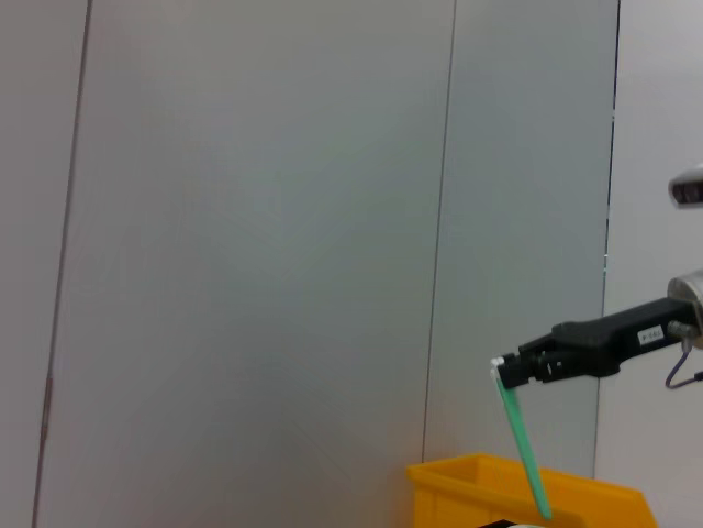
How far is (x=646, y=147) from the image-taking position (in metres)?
1.020

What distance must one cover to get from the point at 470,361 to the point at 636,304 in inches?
13.91

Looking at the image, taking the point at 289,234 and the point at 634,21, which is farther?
the point at 634,21

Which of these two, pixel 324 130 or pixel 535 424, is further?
pixel 535 424

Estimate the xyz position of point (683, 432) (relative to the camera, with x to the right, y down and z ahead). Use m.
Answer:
(0.477, 0.233, 0.948)

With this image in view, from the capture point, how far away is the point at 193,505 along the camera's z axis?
545mm

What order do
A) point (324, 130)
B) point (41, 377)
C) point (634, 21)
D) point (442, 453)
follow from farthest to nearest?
1. point (634, 21)
2. point (442, 453)
3. point (324, 130)
4. point (41, 377)

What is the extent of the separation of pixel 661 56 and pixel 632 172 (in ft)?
0.582

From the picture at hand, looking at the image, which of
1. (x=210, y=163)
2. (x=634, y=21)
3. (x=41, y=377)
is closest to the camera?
(x=41, y=377)

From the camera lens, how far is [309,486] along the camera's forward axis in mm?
629

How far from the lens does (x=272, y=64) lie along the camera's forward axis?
23.57 inches

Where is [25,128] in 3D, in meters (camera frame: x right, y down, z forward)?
(-0.215, -0.094, 0.458)

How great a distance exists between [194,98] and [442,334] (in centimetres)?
38.6

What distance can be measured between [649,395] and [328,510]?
22.50 inches

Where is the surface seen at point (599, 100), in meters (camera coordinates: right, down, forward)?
(0.386, -0.252, 1.022)

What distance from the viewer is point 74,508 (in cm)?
48.1

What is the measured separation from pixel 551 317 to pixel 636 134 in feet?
1.079

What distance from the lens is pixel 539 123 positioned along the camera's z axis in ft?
2.984

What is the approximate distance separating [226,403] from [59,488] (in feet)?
0.466

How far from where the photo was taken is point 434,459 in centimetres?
75.6

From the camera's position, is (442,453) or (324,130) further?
(442,453)

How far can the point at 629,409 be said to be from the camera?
3.283 feet

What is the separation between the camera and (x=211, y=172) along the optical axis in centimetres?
55.5
